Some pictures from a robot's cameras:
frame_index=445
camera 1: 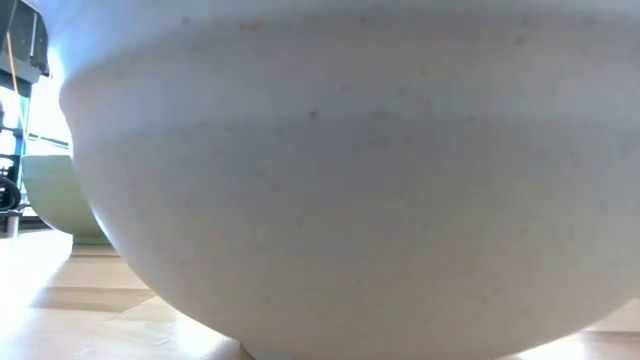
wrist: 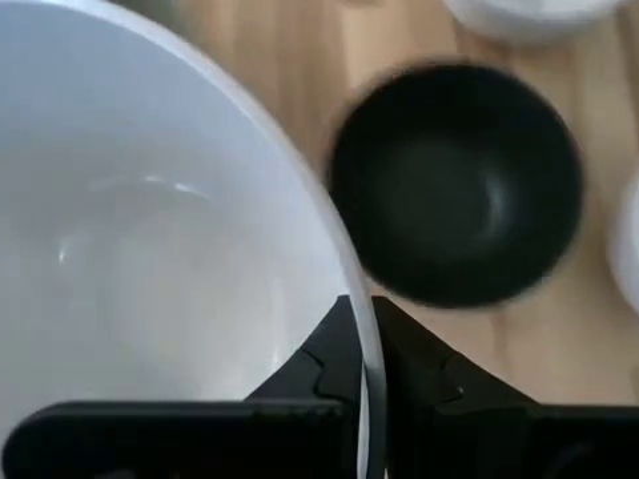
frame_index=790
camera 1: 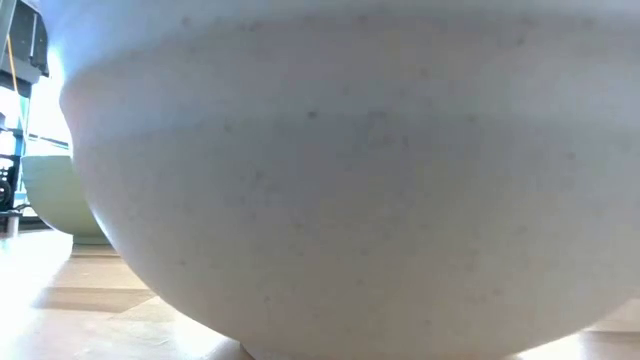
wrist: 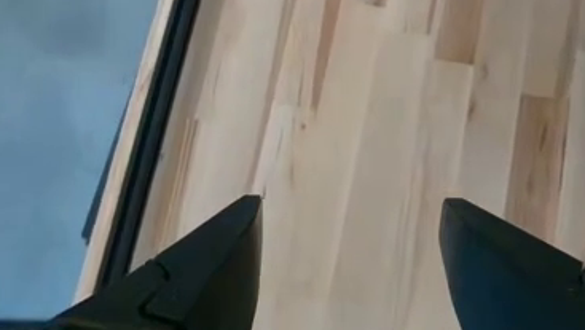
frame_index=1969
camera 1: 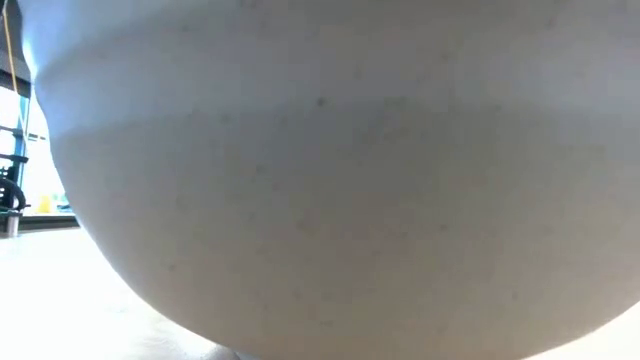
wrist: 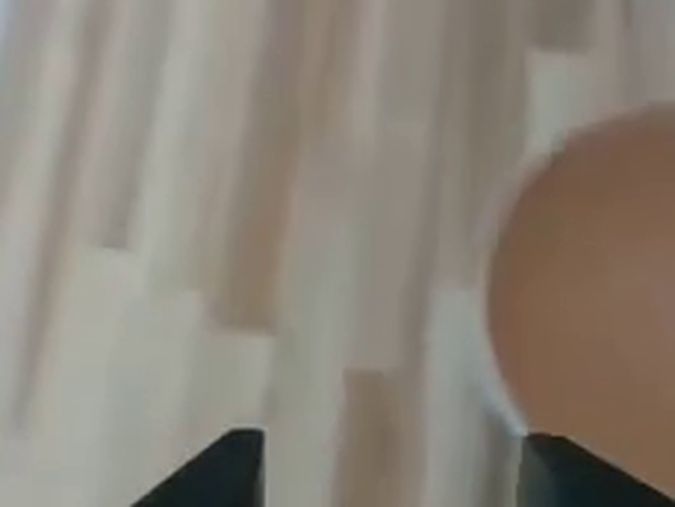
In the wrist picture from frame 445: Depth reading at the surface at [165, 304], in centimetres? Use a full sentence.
Seen from the camera, the surface at [165, 304] lies at a depth of 15.3 cm.
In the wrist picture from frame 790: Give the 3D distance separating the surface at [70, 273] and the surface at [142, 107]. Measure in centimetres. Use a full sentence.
The 3D distance between the surface at [70, 273] and the surface at [142, 107] comes to 108.6 cm.
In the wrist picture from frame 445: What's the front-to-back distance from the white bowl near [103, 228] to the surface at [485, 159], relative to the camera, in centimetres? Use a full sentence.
Relative to the white bowl near [103, 228], the surface at [485, 159] is further back by 14.8 cm.
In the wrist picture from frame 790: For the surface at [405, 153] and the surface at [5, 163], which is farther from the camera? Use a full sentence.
Depth comparison of the surface at [405, 153] and the surface at [5, 163]: the farther is the surface at [5, 163].
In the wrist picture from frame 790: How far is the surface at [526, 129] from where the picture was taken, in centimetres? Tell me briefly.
The depth of the surface at [526, 129] is 45.1 cm.
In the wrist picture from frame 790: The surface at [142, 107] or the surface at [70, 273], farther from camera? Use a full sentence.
Between the surface at [142, 107] and the surface at [70, 273], the object deeper in the scene is the surface at [70, 273].
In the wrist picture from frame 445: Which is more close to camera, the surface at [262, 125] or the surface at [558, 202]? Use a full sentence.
In the depth comparison of the surface at [262, 125] and the surface at [558, 202], the closer one is the surface at [262, 125].
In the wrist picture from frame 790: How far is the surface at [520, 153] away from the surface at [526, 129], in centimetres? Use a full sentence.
A string stretched from the surface at [520, 153] to the surface at [526, 129] would measure 2.3 cm.
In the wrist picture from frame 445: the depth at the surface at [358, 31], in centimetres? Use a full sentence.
The z-distance from the camera to the surface at [358, 31] is 34.7 cm.
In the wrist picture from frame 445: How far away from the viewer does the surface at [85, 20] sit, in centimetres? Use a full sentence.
The distance from the camera to the surface at [85, 20] is 10.4 cm.
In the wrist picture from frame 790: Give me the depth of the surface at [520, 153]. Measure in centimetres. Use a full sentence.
Seen from the camera, the surface at [520, 153] lies at a depth of 44.9 cm.
